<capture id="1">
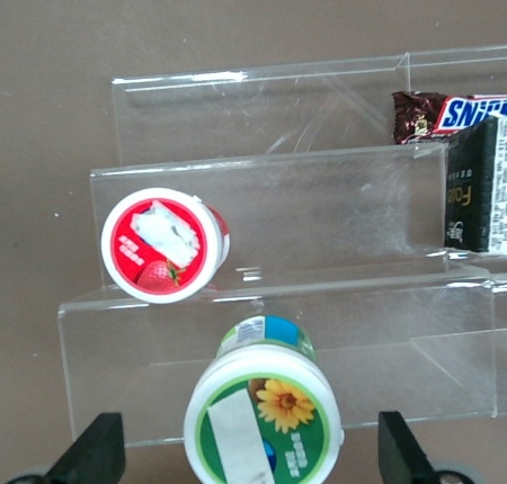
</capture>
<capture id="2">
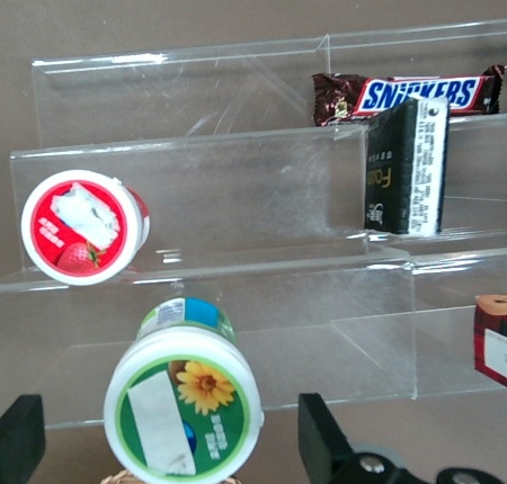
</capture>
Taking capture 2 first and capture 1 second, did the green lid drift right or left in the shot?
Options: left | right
right

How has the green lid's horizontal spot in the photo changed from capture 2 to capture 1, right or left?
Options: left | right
right

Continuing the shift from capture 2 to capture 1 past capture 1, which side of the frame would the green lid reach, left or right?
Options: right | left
right

